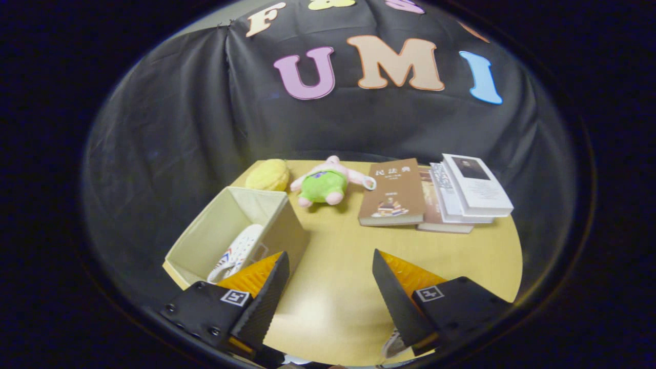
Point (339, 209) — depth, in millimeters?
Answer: about 492 mm
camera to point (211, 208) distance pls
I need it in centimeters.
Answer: about 33.0 cm
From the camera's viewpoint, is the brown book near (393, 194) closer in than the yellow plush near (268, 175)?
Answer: yes
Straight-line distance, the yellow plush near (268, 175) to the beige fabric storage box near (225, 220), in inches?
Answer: about 9.3 in
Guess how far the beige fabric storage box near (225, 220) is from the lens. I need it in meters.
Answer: about 0.370 m
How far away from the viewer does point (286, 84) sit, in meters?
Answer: about 0.645 m
